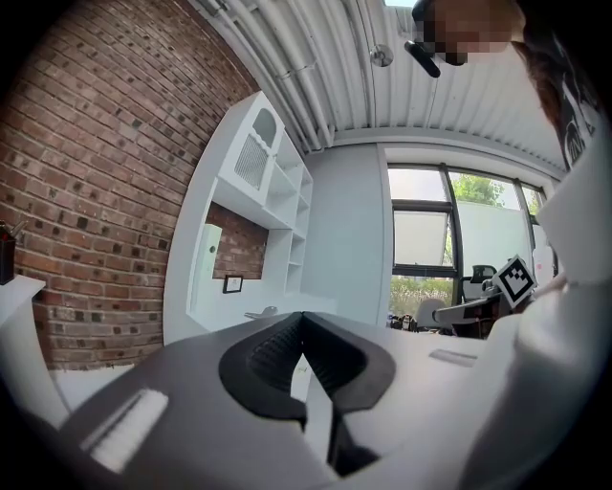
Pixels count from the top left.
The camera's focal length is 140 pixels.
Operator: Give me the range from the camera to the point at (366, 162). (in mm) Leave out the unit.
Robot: 1674
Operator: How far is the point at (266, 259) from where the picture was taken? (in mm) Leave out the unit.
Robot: 1151
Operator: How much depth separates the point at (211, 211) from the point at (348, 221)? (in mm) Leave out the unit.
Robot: 815
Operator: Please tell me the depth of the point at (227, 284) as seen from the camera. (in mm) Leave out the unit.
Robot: 786
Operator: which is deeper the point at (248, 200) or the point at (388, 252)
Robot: point at (388, 252)
